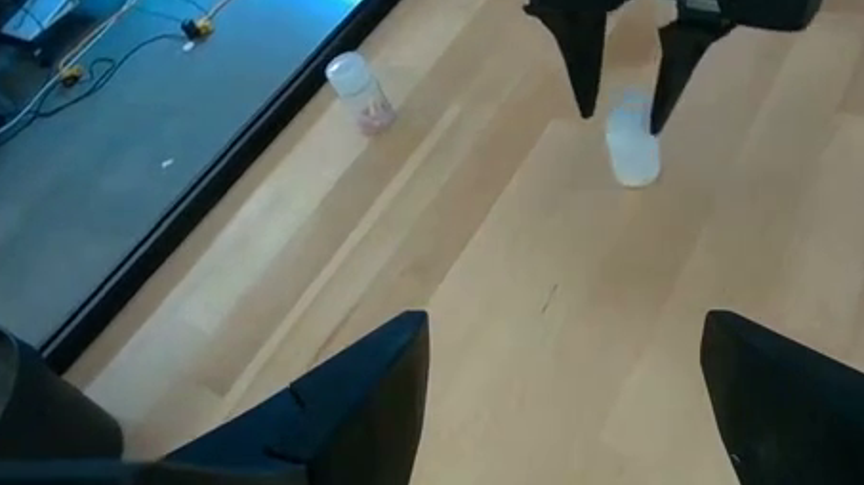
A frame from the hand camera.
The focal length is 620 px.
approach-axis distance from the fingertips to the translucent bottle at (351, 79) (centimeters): 40.6
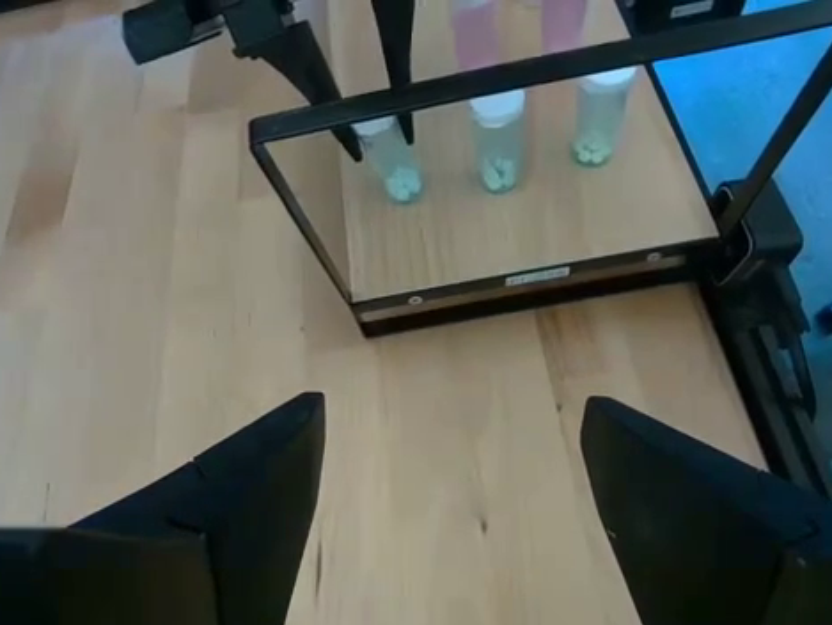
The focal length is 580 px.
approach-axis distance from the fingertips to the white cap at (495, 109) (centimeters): 20.0
